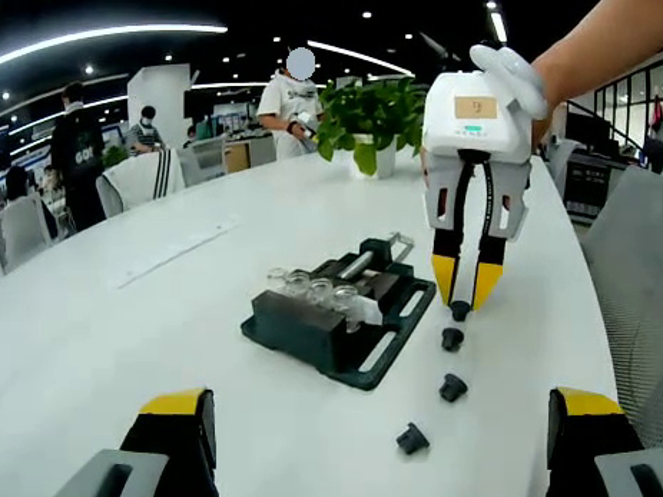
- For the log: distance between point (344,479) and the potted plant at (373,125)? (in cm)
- about 77.3 cm
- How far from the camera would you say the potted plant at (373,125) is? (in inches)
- about 29.5 in
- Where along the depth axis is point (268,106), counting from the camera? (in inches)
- about 63.5 in
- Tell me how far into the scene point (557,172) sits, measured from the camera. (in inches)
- about 47.0 in
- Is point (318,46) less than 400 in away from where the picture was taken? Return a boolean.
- true
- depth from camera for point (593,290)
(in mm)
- about 253 mm
